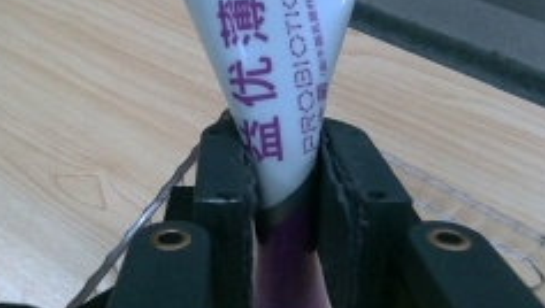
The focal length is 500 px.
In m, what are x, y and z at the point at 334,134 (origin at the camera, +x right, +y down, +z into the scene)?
(0.012, -0.004, 0.097)

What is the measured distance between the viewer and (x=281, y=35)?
0.269ft

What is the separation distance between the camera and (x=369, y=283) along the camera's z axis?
0.079 m

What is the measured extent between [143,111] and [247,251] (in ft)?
0.664

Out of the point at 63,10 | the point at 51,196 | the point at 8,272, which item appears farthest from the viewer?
the point at 63,10

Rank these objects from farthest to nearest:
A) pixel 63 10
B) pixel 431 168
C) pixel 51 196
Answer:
1. pixel 63 10
2. pixel 431 168
3. pixel 51 196

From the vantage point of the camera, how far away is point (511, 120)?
298mm

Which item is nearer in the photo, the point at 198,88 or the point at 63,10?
the point at 198,88

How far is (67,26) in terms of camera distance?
29.9cm

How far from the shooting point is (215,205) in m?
0.075

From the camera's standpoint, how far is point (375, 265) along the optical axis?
3.06 inches

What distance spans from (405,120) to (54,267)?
0.649 feet

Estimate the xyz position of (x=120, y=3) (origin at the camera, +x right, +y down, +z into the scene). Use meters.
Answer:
(-0.100, -0.099, 0.317)

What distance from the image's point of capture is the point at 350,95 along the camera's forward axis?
29.4cm

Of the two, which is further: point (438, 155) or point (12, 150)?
point (438, 155)

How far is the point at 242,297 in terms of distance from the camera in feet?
0.264

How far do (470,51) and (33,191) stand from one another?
4.164ft

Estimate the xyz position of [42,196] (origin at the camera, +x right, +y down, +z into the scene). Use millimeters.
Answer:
(-109, 20, 230)

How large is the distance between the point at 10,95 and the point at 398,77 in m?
0.225

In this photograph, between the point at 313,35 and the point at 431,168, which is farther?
the point at 431,168

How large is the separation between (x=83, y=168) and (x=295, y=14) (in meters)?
0.189

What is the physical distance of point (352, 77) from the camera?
0.998 feet

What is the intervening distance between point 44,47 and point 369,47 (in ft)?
0.658
